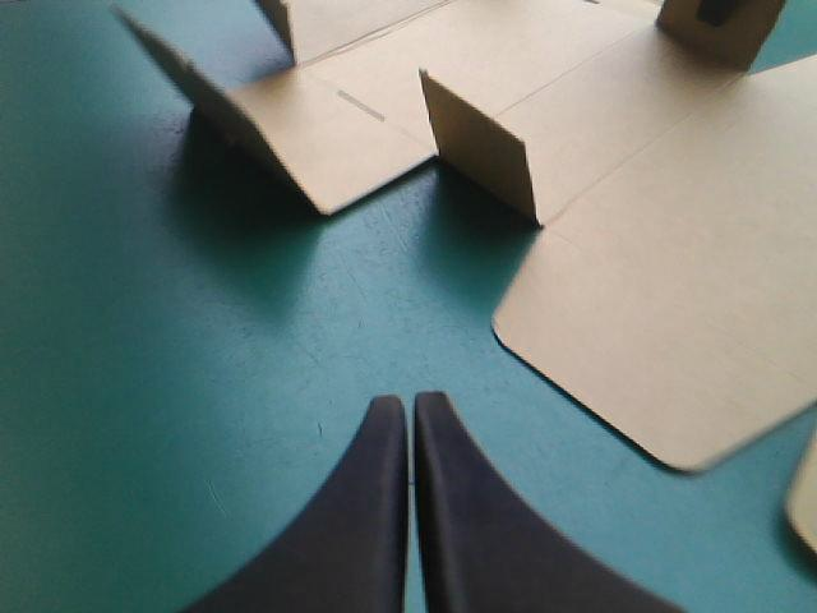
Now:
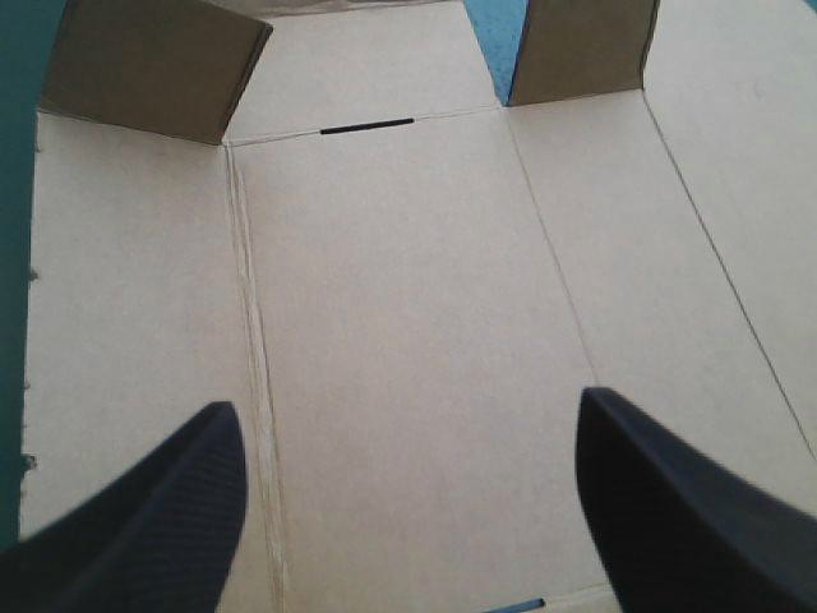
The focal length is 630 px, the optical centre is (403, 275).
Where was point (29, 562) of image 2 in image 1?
on the gripper
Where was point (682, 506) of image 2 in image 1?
on the gripper
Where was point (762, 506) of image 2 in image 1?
on the gripper
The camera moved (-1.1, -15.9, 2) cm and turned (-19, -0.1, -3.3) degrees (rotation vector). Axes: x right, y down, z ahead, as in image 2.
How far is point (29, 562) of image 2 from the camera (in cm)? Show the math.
In image 1: it moves with the camera, so can't triangulate
Depth by eye ≈ 6.9 cm
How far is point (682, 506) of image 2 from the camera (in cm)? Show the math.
In image 1: it moves with the camera, so can't triangulate
Depth by eye ≈ 7.9 cm
